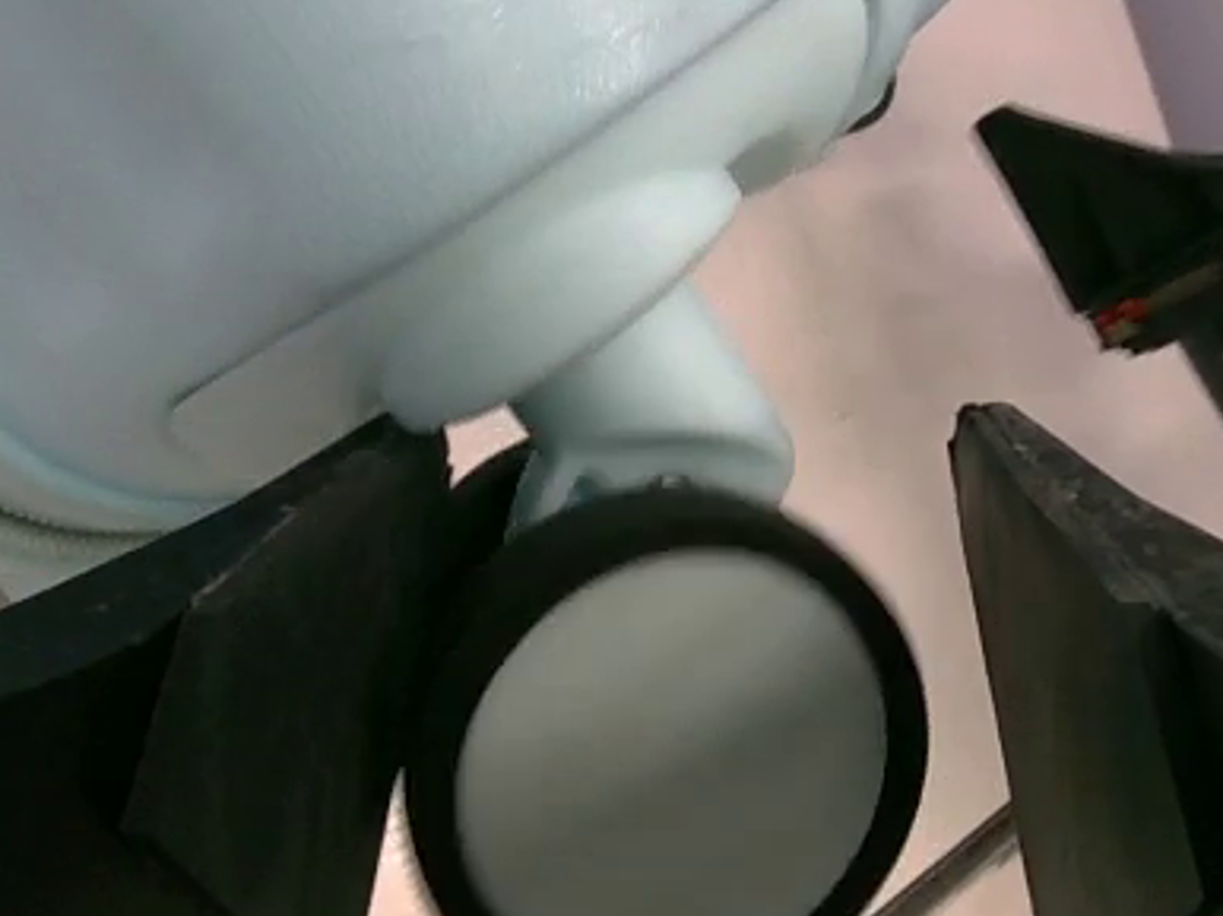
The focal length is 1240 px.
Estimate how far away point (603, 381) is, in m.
0.133
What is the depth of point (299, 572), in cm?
10.2
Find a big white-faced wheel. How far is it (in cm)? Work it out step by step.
Pixel: (663, 778)
Opposite edges: (436, 661), (892, 860)
Size in the image = sqrt((892 - 436)**2 + (860 - 661)**2) = 498 px
Actual size ~ 5.2 cm
Depth = focal length * actual size / size in the image = 1240 * 5.2 / 498 = 12.9 cm
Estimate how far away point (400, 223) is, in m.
0.110
